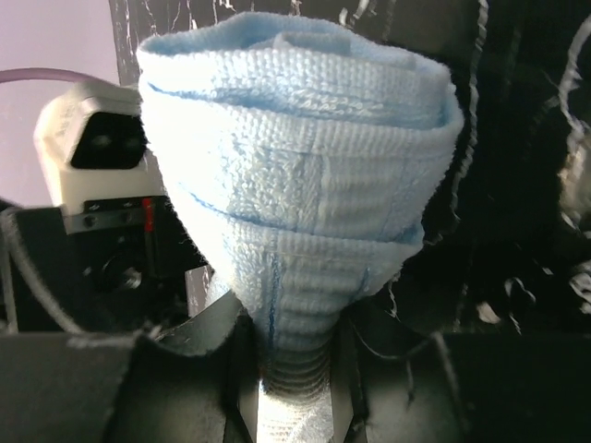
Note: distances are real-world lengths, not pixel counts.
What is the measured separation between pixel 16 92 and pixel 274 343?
628 millimetres

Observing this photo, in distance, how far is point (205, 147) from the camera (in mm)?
76

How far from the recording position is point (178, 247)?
0.221 m

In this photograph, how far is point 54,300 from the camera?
144 millimetres

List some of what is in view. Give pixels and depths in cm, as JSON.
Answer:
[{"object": "roll", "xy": [295, 166], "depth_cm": 7.4}]

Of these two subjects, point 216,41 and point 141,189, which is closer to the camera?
point 216,41

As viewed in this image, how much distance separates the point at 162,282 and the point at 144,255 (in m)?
0.021

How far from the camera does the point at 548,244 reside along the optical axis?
0.098 meters

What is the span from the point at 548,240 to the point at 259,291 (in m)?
0.079

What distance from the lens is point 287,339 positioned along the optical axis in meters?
0.096

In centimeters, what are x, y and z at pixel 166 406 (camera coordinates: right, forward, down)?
(-1.6, 4.4, 2.2)

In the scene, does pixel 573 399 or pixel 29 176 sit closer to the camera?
pixel 573 399

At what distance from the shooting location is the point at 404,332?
79 mm

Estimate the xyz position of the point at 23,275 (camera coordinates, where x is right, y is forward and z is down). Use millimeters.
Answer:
(-109, 142, 20)

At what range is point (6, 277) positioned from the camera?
143 mm

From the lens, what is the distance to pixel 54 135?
0.182 meters

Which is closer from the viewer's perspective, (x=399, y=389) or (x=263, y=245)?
(x=399, y=389)

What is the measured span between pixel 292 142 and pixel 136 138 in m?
0.154
